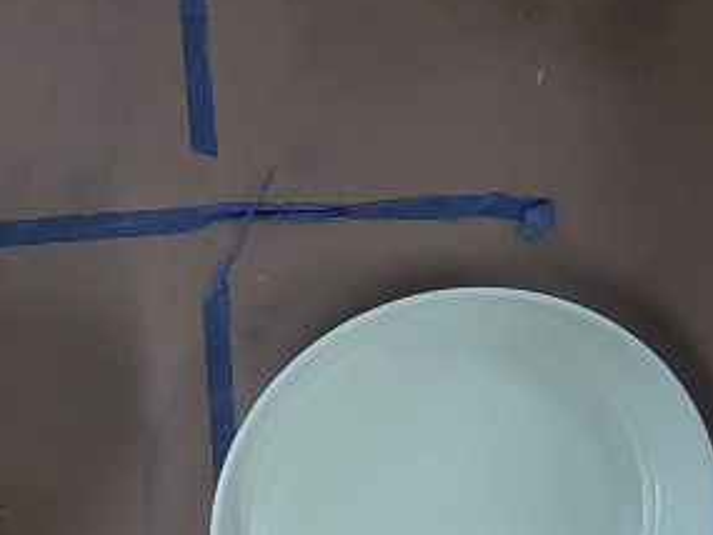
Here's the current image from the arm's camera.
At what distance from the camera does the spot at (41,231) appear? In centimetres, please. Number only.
43.6
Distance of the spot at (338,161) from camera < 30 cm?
No
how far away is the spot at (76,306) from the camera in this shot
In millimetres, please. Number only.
442
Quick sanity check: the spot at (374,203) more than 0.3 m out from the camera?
Yes
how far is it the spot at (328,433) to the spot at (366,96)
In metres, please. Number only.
0.130
